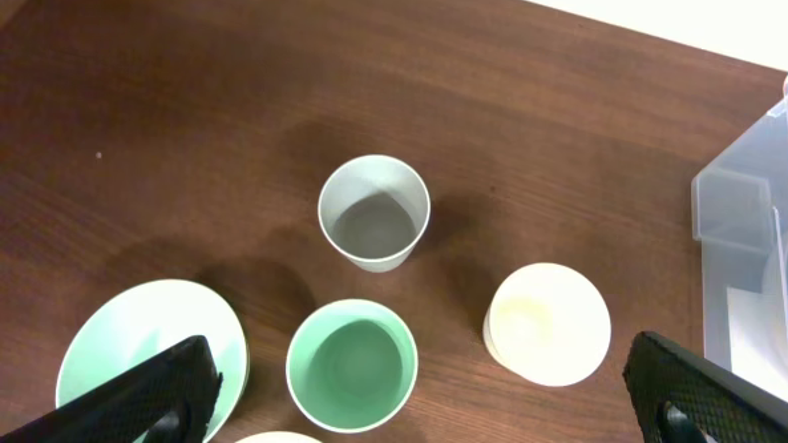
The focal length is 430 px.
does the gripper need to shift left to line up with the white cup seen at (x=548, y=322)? No.
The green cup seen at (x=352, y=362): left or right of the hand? Left.
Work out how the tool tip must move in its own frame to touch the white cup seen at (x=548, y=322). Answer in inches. Right 3.9 inches / down 6.5 inches / forward 7.8 inches.
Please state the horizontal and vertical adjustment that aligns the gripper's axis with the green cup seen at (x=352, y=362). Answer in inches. Left 2.2 inches / down 7.2 inches.
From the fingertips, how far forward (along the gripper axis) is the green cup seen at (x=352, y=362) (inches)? 6.8 inches.
